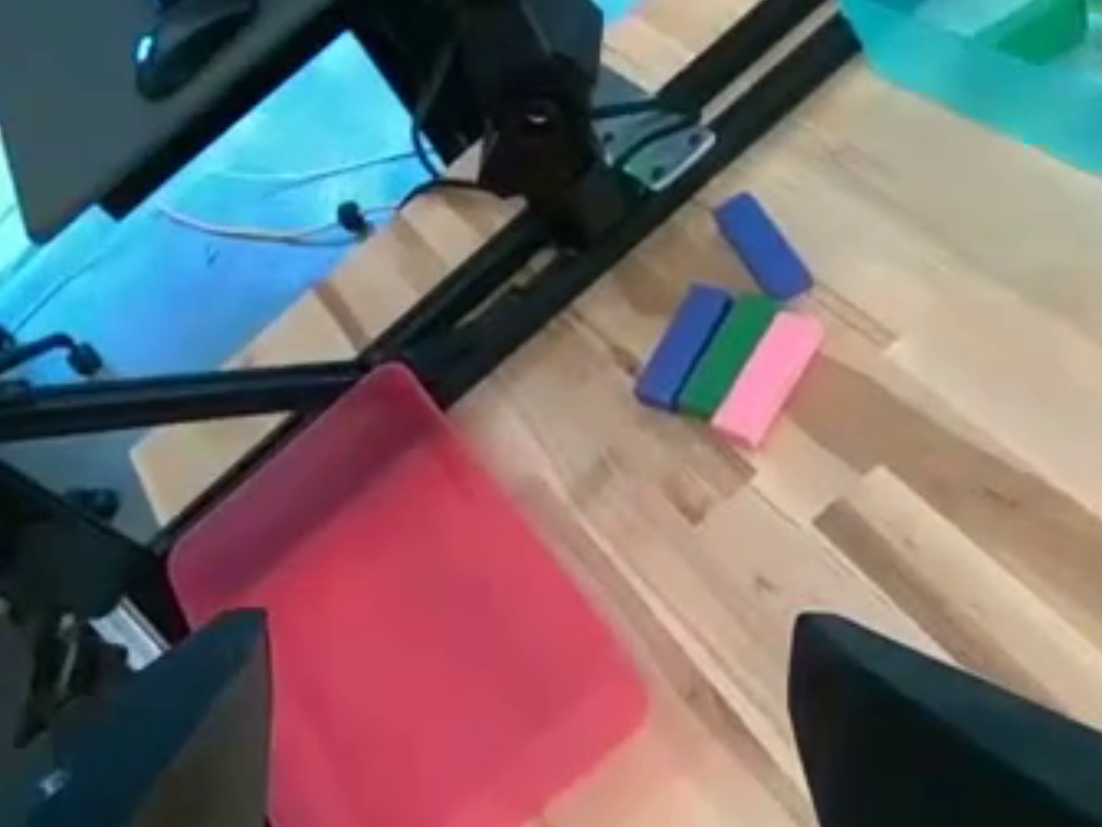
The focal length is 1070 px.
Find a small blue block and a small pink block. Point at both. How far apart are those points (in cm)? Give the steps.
Small blue block: at (749, 228), depth: about 61.2 cm
Small pink block: at (749, 411), depth: about 55.7 cm
Offset across the image: about 11.0 cm
Depth offset = 61.2 - 55.7 = 5.5 cm
Total distance = sqrt(offset across the image^2 + depth offset^2) = sqrt(11.0^2 + 5.5^2) = 12.3 cm
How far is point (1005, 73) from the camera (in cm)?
53.0
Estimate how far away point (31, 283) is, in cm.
280.4
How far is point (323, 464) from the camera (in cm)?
64.5
